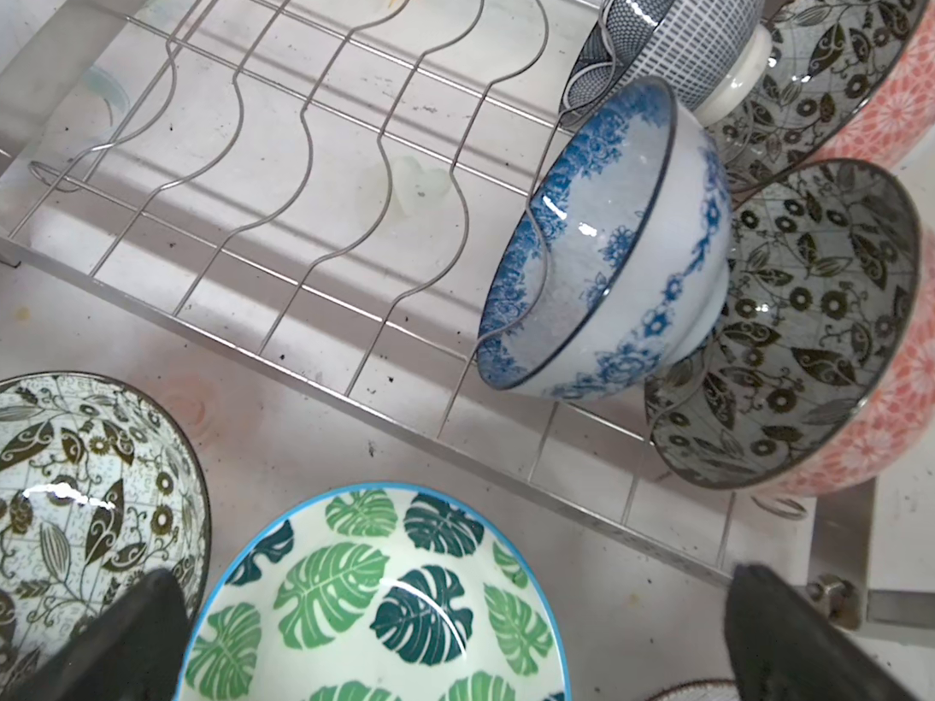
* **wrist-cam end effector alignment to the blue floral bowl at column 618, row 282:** Right 0.045 meters; up 0.015 meters
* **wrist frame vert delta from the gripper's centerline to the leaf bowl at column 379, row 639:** Down 0.129 meters
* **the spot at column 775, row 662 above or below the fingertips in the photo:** Below
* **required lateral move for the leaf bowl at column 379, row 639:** Left
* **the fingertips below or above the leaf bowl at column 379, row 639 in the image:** Above
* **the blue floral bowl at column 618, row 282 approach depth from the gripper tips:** 0.075 meters
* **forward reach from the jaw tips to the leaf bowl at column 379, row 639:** 0.076 meters
